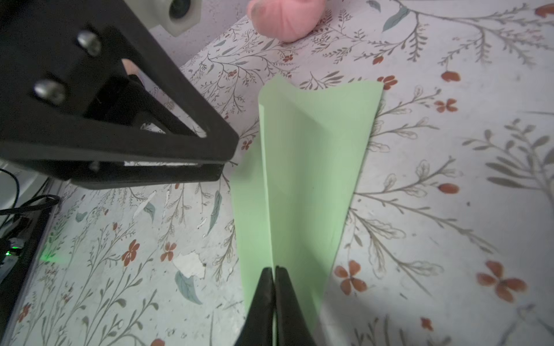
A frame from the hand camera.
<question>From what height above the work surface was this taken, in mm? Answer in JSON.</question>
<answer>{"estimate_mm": 111}</answer>
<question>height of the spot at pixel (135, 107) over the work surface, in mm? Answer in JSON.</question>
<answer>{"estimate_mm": 77}</answer>
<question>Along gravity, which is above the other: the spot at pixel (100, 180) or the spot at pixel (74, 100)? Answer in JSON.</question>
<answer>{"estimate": "spot at pixel (74, 100)"}</answer>
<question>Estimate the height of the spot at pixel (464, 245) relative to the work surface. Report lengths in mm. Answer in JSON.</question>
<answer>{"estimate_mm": 0}</answer>
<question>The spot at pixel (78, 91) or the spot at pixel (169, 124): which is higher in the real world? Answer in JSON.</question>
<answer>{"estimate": "spot at pixel (78, 91)"}</answer>
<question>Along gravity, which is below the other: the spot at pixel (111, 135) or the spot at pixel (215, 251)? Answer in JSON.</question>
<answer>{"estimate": "spot at pixel (215, 251)"}</answer>
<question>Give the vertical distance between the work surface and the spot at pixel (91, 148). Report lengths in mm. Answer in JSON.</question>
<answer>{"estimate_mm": 92}</answer>
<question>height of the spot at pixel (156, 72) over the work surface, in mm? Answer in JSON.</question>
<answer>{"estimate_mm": 92}</answer>
